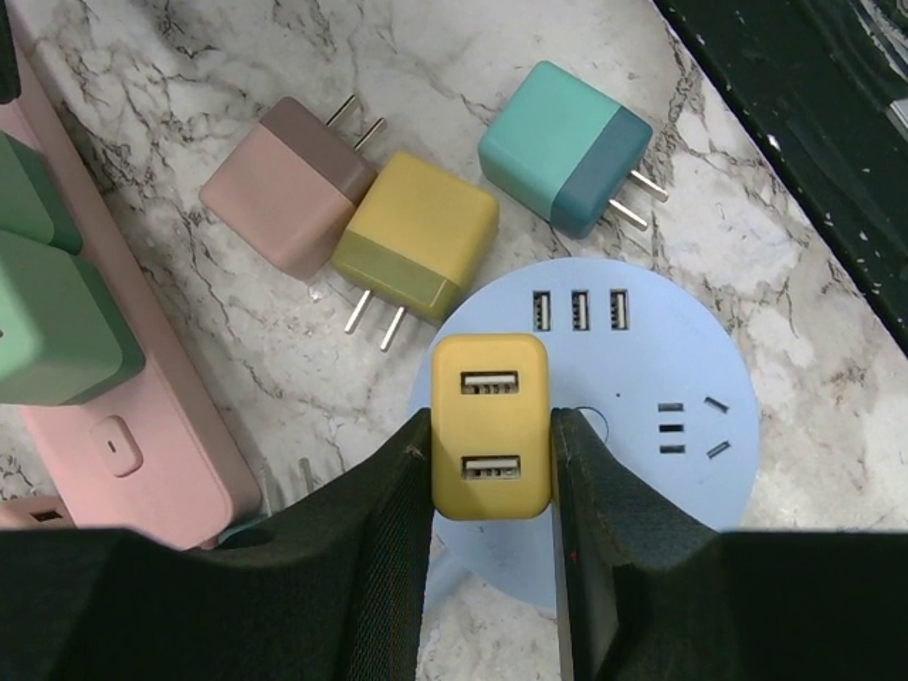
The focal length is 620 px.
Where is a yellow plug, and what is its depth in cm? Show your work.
Pixel: (491, 417)
Edge pixels: (489, 333), (493, 519)
Size in pixels = sqrt((493 - 489)^2 + (519 - 333)^2) = 186 px
Physical size: about 4.0 cm
Depth = focal length * physical size / size in pixels = 620 * 4.0 / 186 = 13.3 cm
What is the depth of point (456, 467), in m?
0.130
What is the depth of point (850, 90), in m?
0.230
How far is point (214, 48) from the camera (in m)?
0.227
